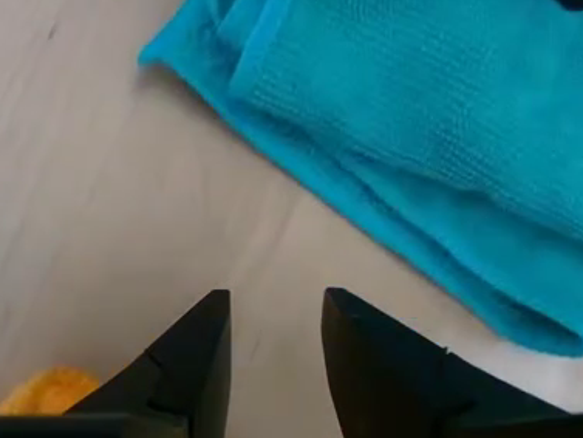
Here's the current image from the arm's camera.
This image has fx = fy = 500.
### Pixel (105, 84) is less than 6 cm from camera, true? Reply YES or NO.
NO

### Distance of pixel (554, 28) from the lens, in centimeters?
13.7

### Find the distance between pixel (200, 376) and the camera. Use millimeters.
68

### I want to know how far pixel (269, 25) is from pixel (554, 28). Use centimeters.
7.4

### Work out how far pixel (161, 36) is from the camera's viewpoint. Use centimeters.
12.1

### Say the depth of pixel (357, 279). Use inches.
5.2

